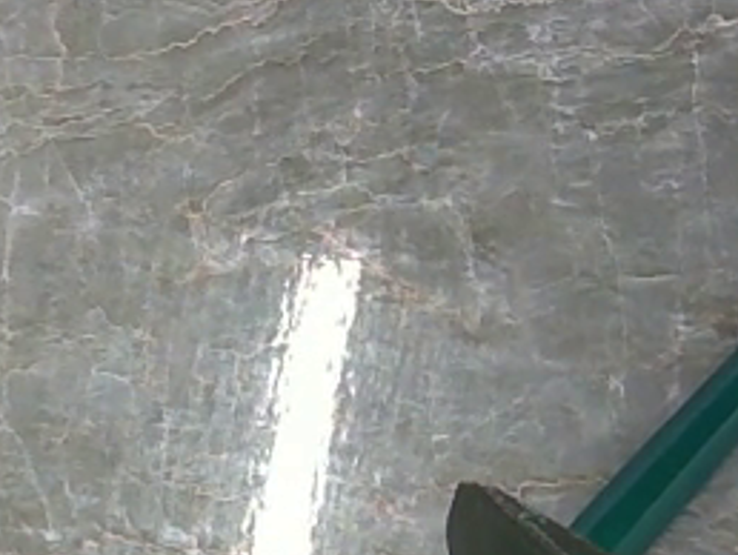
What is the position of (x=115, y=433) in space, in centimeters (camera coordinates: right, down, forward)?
(-7.1, 4.4, 30.8)

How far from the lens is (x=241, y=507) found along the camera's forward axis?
296 millimetres

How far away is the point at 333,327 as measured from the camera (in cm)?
29.0

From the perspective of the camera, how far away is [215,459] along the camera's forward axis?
29.9 centimetres

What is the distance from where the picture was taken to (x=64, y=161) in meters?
0.315

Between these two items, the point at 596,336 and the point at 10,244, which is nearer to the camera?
the point at 596,336

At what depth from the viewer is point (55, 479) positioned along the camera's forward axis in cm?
31.4

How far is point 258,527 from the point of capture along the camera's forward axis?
0.967 ft

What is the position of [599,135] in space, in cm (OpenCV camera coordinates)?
(5.2, -3.2, 27.2)

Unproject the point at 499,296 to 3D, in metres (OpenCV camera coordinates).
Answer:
(0.030, 0.005, 0.278)

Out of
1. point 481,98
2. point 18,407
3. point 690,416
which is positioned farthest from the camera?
point 18,407

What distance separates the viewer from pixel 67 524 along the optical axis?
31.3 centimetres

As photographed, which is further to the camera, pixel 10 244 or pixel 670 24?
pixel 10 244

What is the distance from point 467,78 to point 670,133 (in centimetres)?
4.8

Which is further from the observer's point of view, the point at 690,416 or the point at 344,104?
the point at 344,104

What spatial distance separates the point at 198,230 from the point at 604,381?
0.111 meters

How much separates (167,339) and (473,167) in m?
0.094

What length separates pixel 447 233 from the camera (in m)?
0.282

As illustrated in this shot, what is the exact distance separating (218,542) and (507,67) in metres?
0.143

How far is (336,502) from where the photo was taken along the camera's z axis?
0.289 metres

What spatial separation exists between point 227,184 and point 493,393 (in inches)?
3.49

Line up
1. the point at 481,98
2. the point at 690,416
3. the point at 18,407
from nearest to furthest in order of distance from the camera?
the point at 690,416 < the point at 481,98 < the point at 18,407

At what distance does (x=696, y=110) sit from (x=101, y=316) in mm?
161
